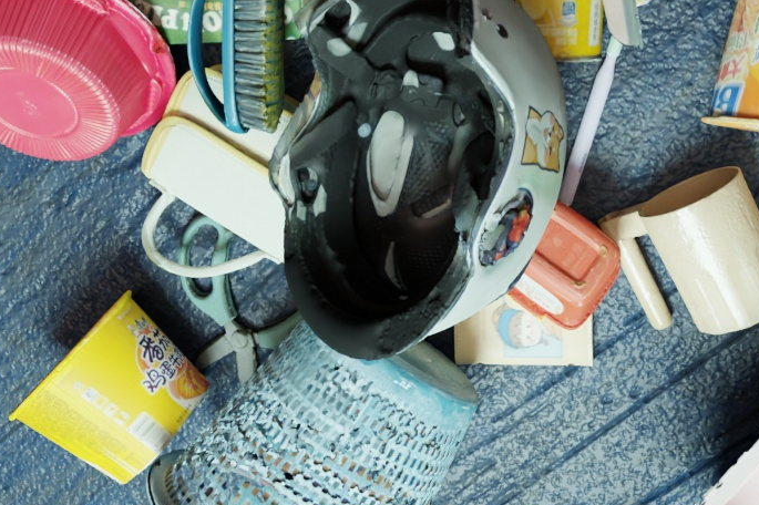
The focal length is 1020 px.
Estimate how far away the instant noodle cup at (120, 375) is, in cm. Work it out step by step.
Edges: (130, 292), (10, 420)
Actual span ≈ 14.8 cm
Apparent span = √((130 - 10)² + (420 - 292)²) = 175 px
Distance = focal length · actual span / apparent span = 1020 · 14.8 / 175 = 86.3 cm
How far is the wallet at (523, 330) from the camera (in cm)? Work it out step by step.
Edges: (453, 331), (593, 333)
Actual span ≈ 11.6 cm
Apparent span = √((593 - 453)² + (333 - 331)²) = 140 px
Distance = focal length · actual span / apparent span = 1020 · 11.6 / 140 = 84.5 cm
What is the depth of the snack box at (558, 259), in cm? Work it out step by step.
Edges: (589, 220), (537, 315)
Actual span ≈ 8.4 cm
Apparent span = √((589 - 537)² + (315 - 220)²) = 108 px
Distance = focal length · actual span / apparent span = 1020 · 8.4 / 108 = 79.3 cm
